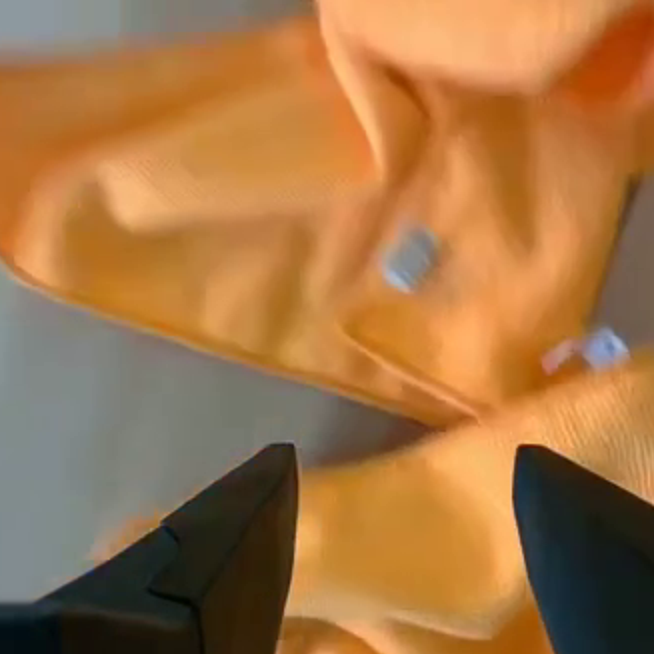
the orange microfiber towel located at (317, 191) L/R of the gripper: Left.
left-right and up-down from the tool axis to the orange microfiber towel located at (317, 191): 2.5 cm left and 3.5 cm up.
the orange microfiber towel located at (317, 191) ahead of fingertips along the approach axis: 14.8 cm.
